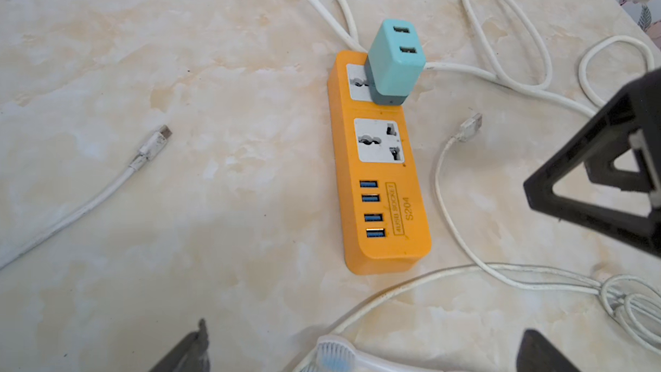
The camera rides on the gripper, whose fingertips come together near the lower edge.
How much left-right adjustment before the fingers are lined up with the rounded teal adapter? right 2.0 cm
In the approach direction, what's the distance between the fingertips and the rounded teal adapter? 17.9 cm
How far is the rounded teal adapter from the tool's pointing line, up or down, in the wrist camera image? up 2.3 cm
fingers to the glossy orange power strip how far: 14.5 cm
